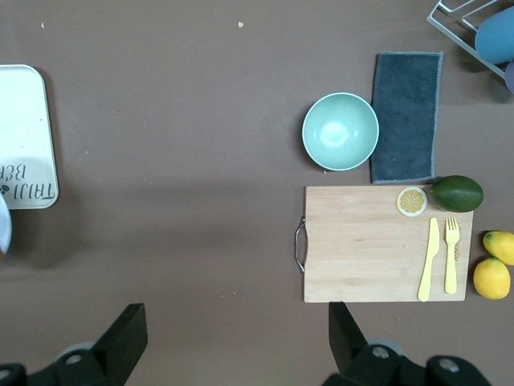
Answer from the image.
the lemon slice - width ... 59 millimetres.
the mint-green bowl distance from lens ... 575 millimetres.
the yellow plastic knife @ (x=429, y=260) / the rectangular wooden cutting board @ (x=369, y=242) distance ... 128 millimetres.
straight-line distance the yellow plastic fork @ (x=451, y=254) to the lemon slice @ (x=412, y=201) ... 139 millimetres.
